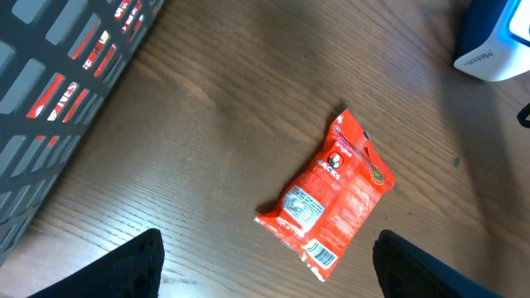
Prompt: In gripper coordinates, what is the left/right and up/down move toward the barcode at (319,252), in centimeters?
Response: right: 5.8, down: 16.1

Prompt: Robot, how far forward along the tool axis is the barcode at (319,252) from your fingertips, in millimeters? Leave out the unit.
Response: 146

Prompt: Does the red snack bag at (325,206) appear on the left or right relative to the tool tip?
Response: right

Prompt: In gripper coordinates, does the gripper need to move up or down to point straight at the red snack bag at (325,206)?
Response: down

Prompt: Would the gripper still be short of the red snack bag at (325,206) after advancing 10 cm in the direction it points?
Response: yes

